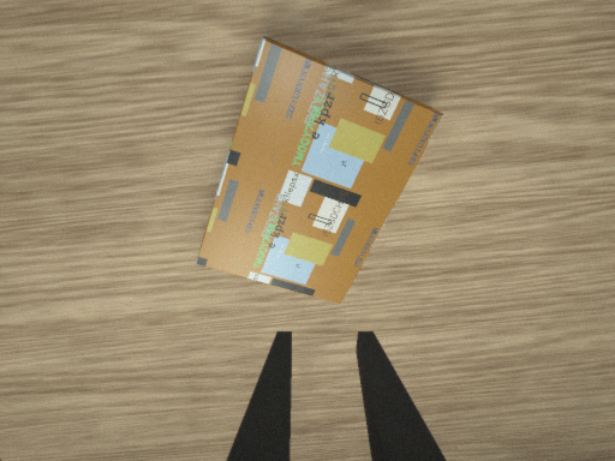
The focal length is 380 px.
Query: fingertips to the box at (311, 173) under 20 centimeters?
Result: yes
Query: fingertips to pixel (589, 161) under 41 centimeters?
Result: yes
Query: fingertips to pixel (551, 299) under 60 centimeters?
Result: yes
Query: fingertips to pixel (89, 19) under 13 centimeters?
Result: no
